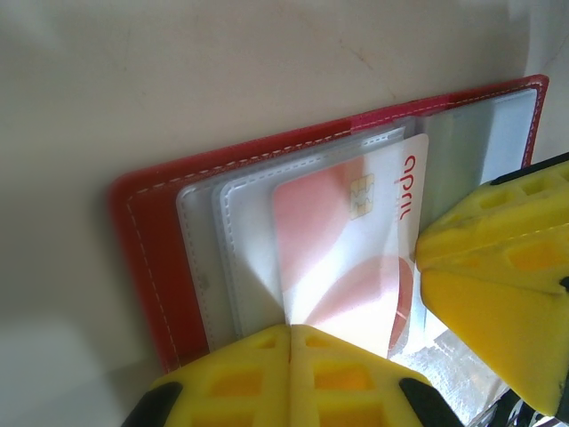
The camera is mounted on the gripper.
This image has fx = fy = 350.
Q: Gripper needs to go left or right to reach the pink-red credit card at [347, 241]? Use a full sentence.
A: To reach the pink-red credit card at [347, 241], the hand has to go right.
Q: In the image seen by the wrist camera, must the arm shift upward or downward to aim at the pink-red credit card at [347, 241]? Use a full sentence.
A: In the camera picture, the vertical way to aim at the pink-red credit card at [347, 241] is up.
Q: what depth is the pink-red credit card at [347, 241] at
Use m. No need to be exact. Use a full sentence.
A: In this image, the depth of the pink-red credit card at [347, 241] is roughly 0.10 meters.
